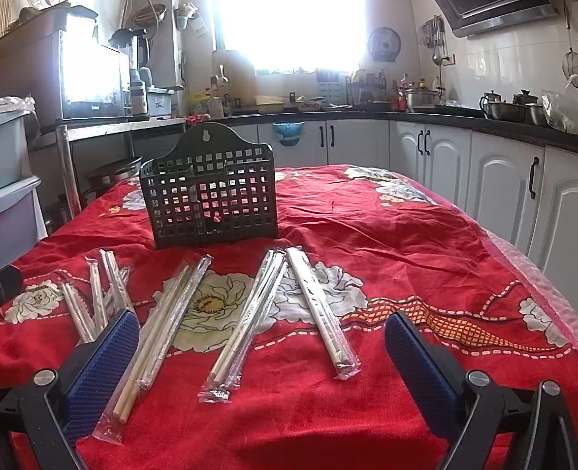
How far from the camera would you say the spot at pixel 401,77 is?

206.0cm

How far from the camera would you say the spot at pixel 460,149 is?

106.9cm

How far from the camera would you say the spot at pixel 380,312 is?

24.3cm

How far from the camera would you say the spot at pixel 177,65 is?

174.9cm

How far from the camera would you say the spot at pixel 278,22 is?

197.8cm

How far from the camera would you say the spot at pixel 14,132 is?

40.2cm

